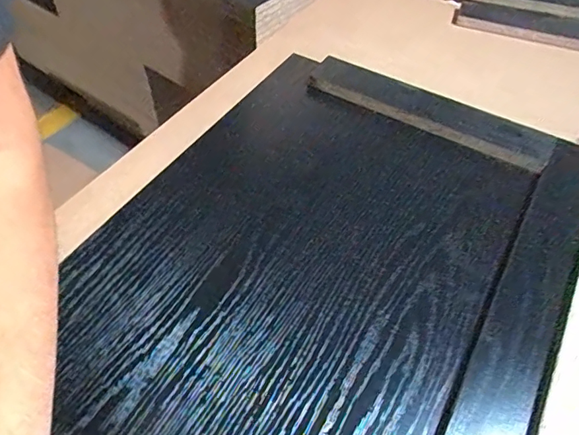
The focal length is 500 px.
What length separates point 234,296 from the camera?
44.3 centimetres

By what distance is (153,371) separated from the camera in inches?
15.50

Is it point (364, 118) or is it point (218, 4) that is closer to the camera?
point (364, 118)

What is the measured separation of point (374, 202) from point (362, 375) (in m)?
0.18

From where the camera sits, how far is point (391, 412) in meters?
0.38

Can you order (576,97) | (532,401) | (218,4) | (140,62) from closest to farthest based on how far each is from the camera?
(532,401)
(576,97)
(218,4)
(140,62)

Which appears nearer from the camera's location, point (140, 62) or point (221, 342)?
point (221, 342)

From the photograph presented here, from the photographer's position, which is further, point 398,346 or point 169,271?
point 169,271

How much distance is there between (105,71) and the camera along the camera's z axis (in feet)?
4.81

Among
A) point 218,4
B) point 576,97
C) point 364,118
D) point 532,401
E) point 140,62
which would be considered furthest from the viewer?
point 140,62

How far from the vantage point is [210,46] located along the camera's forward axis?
4.073 feet

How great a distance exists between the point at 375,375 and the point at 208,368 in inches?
5.18

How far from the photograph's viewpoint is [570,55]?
25.82 inches

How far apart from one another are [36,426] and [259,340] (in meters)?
0.18

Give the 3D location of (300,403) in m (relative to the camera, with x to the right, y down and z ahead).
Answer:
(0.008, 0.140, 0.377)

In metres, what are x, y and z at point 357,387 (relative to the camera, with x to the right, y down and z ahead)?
(0.053, 0.131, 0.387)

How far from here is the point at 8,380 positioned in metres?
0.25

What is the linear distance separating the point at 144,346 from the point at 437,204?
303 millimetres

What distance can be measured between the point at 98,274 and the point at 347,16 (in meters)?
0.72

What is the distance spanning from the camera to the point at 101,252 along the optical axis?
470mm

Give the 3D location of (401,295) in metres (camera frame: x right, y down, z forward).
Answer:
(0.098, 0.068, 0.439)

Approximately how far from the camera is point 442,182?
513 mm

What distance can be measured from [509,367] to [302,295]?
172 millimetres
